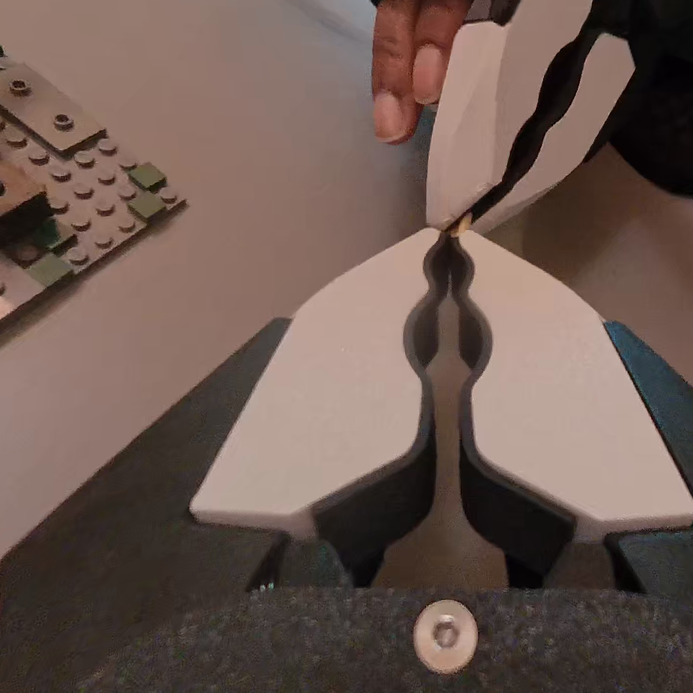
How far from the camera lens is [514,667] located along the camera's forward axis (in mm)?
49

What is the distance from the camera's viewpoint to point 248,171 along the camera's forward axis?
0.20m

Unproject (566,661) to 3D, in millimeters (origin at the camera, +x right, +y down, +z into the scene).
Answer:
(21, 28, 49)

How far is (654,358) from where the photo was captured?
0.08 m

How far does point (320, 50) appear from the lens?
0.748 ft

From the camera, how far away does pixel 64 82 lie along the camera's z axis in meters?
0.19

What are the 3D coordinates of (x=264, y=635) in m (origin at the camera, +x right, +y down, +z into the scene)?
(-0.006, 0.026, 0.056)

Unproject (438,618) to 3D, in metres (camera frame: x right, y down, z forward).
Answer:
(0.010, 0.026, 0.055)

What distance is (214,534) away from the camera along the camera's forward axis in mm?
69

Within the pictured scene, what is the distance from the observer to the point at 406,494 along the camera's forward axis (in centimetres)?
7.4

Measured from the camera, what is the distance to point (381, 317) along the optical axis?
0.10 meters

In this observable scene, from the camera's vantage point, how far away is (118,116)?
191 mm
